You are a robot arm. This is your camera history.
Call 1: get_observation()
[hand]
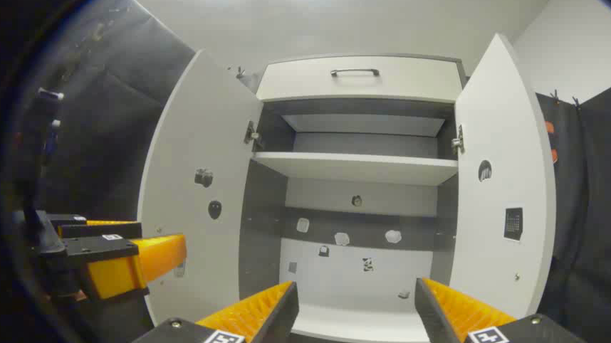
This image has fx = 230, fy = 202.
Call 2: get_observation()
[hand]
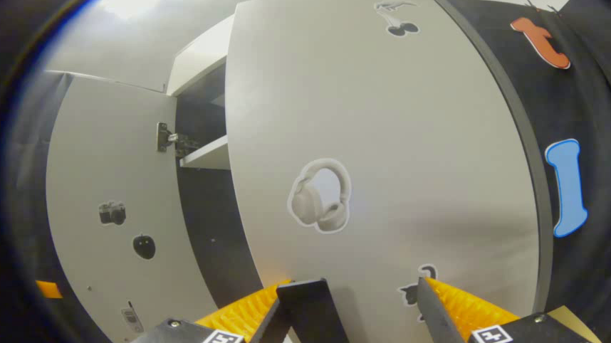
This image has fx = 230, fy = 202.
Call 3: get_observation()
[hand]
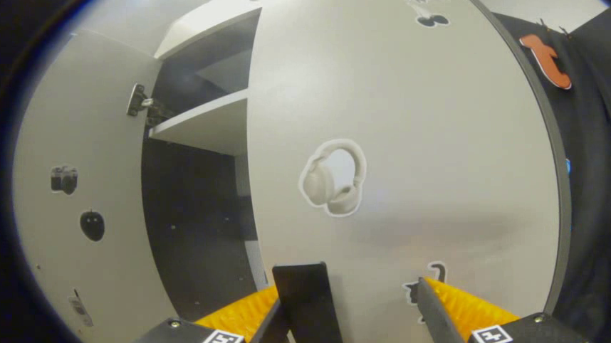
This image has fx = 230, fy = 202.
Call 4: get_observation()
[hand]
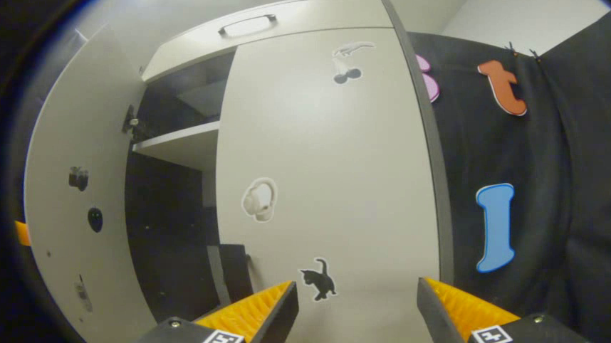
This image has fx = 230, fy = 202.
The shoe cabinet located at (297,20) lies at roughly 31.3 centimeters from the camera.
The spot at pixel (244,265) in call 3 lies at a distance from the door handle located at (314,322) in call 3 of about 42.7 centimeters.
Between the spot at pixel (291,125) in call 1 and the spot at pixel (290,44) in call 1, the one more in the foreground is the spot at pixel (291,125) in call 1.
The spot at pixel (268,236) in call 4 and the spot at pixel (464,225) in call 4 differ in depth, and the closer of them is the spot at pixel (268,236) in call 4.
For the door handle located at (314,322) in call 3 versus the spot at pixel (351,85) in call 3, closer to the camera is the door handle located at (314,322) in call 3.
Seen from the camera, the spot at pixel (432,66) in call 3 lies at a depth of 15.1 centimeters.
